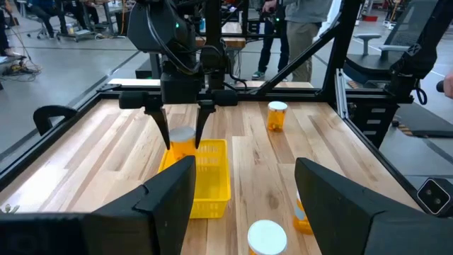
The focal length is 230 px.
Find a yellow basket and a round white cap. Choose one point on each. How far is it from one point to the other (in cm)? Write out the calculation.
Yellow basket: at (213, 188), depth ≈ 41.3 cm
Round white cap: at (266, 236), depth ≈ 26.5 cm
Gap across the image ≈ 7.3 cm
Depth gap = 41.3 − 26.5 = 14.8 cm
Total distance = √(gap across the image² + depth gap²) = √(7.3² + 14.8²) = 16.5 cm
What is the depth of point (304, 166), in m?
0.096
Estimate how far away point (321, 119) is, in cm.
64.6
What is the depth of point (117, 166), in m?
0.460
